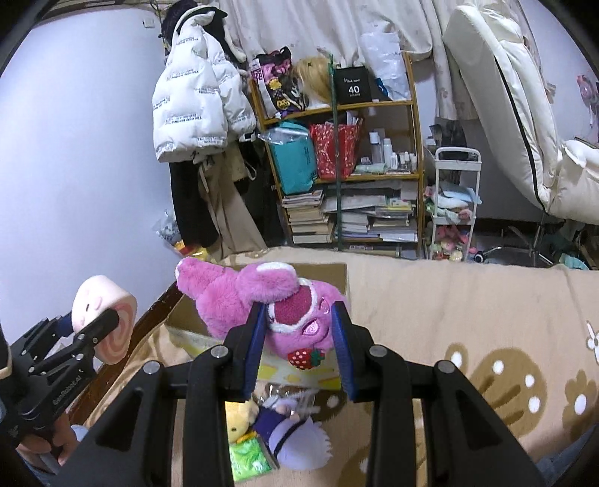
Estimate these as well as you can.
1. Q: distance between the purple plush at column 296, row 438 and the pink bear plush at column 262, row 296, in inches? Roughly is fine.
7
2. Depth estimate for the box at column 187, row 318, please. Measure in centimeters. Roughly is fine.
32
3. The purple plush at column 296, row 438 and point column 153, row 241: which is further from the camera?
point column 153, row 241
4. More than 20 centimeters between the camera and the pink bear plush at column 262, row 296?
Nope
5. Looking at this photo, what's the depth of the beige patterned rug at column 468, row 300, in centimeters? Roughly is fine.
33
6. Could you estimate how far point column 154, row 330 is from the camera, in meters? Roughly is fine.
0.45
